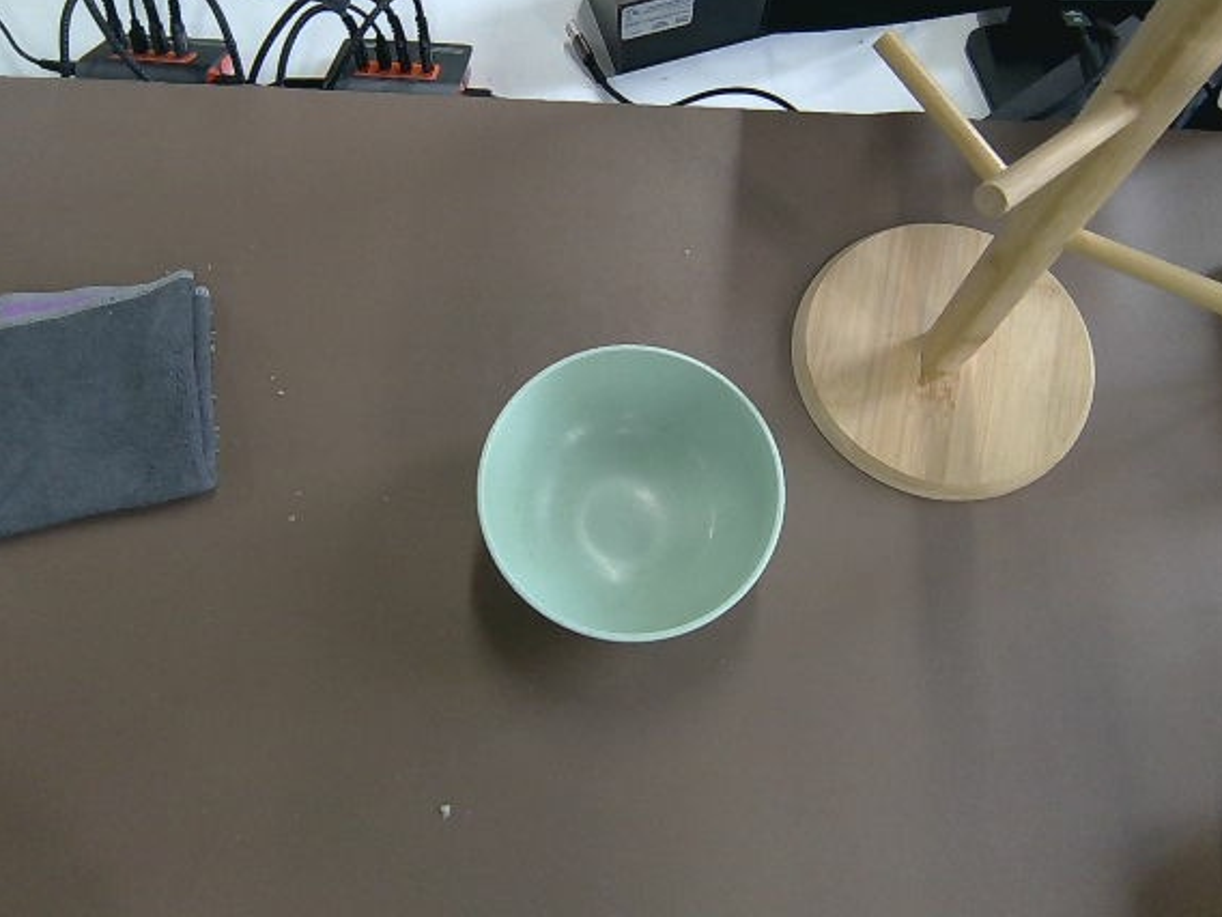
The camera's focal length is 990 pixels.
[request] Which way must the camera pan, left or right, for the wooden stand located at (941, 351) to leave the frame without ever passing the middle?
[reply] Left.
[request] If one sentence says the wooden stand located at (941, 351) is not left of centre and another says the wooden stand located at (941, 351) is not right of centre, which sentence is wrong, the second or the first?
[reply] The second.
